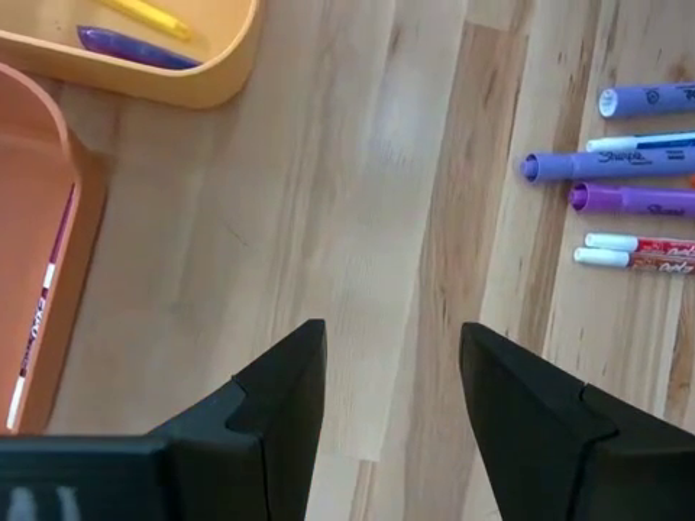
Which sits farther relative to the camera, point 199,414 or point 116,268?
point 116,268

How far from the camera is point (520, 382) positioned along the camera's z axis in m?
0.075

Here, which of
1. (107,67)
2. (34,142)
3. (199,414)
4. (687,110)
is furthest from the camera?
(687,110)

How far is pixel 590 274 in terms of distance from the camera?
29.2 centimetres

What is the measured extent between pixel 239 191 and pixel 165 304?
0.255ft

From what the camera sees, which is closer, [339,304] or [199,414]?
[199,414]

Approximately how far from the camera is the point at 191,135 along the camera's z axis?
277 millimetres

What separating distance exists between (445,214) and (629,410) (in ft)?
0.747

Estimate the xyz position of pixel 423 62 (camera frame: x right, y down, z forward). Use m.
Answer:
(0.047, -0.123, 0.291)

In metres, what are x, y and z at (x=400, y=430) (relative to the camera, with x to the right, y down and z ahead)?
(0.032, 0.101, 0.277)

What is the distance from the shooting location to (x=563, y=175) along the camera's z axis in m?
0.284

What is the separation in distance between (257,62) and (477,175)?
150 mm

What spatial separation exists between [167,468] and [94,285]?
267mm

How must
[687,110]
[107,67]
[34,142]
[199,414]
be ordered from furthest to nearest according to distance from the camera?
[687,110] → [34,142] → [107,67] → [199,414]

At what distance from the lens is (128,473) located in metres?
0.035

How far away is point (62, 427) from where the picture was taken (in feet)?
0.861

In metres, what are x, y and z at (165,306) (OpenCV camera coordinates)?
(-0.104, 0.026, 0.271)

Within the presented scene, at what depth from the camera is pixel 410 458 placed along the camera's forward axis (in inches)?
10.88

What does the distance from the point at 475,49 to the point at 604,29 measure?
0.090 m

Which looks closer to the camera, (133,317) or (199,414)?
(199,414)

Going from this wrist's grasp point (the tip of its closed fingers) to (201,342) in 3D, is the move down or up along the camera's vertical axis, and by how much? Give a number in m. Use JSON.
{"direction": "down", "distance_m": 0.027}

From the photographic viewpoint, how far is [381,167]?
285mm

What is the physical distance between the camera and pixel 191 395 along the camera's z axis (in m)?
0.269

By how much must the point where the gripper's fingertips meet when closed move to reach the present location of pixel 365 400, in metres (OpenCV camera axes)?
(-0.002, 0.062, 0.167)

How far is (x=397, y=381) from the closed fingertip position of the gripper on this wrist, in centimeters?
17.8

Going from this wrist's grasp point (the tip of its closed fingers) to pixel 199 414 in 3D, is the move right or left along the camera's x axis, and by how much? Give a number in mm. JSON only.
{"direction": "left", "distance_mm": 33}

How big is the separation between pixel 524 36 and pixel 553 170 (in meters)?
0.091
